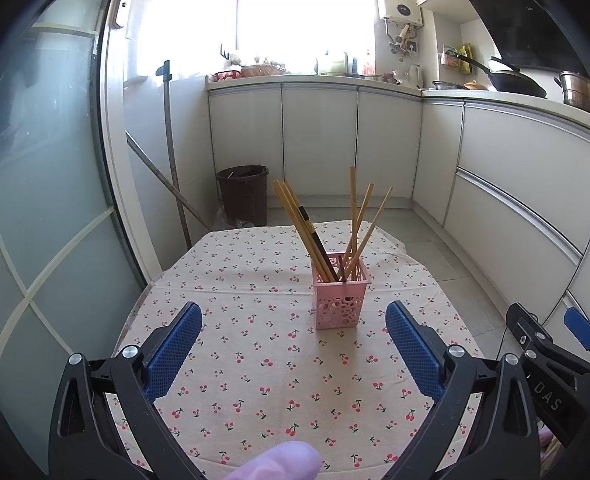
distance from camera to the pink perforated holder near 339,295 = 0.302 m
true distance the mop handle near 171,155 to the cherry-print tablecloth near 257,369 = 0.632 m
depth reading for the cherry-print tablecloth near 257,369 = 0.280 m
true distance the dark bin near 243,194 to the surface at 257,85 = 0.598 m
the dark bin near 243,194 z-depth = 1.007 m
